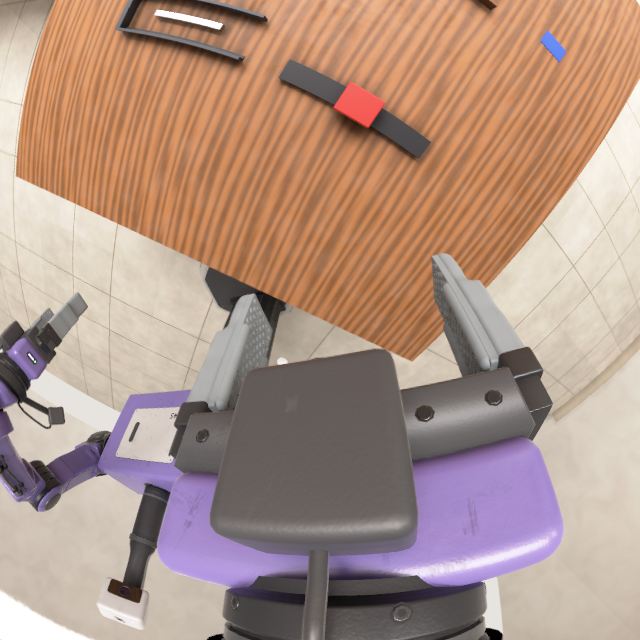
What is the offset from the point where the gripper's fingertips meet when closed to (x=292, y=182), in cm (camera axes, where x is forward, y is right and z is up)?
(30.5, -6.1, 22.0)

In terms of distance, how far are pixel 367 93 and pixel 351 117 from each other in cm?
4.5

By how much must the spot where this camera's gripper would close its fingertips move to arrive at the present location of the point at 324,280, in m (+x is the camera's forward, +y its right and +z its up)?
(0.426, -0.005, 0.065)

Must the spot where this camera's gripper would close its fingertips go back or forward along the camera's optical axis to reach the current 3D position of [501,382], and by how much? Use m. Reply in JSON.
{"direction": "back", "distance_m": 0.094}

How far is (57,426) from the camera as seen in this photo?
271.8 cm

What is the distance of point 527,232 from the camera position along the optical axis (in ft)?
1.585

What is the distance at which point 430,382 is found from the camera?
2067mm

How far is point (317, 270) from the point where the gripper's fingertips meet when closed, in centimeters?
42.1

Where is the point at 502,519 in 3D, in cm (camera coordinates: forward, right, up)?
(3.9, 3.4, -3.7)

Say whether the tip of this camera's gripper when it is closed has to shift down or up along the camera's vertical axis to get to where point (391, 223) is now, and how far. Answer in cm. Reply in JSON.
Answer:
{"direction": "up", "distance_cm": 16.1}

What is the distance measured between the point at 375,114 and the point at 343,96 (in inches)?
2.11

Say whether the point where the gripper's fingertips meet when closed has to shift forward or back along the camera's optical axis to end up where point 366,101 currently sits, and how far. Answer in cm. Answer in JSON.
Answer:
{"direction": "forward", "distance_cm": 18.2}

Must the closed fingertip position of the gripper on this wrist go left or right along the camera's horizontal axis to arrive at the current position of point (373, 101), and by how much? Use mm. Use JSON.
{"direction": "right", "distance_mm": 63}

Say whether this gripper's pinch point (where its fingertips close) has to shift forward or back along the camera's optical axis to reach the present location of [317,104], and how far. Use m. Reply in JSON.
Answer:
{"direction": "forward", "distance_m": 0.220}

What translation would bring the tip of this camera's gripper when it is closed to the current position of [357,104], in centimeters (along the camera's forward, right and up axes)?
(18.6, 4.0, 29.7)

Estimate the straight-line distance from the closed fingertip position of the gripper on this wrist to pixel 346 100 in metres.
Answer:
0.353

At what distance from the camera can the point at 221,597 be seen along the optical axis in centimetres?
238.3

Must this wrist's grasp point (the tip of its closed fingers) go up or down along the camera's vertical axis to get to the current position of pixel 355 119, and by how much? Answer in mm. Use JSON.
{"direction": "up", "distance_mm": 278}

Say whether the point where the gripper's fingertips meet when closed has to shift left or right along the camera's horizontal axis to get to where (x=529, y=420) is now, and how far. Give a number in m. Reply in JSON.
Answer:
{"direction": "right", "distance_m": 0.034}
